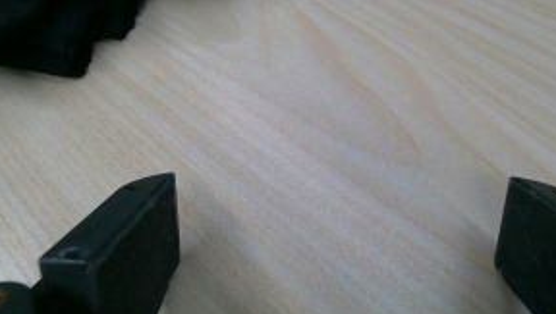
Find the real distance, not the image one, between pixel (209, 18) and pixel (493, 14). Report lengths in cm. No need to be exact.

They're about 10 centimeters apart.

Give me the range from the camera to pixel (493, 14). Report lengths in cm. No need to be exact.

14 centimeters from the camera.

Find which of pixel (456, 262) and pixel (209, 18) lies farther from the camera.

Pixel (209, 18) is further away.

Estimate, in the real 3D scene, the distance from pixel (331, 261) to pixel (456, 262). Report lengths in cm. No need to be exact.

About 3 centimeters.

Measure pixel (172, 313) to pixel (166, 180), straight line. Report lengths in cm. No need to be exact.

Just about 3 centimeters.

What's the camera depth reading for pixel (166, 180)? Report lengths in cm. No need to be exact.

Its depth is about 9 centimeters.

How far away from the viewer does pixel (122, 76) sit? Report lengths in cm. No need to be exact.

It's roughly 14 centimeters from the lens.

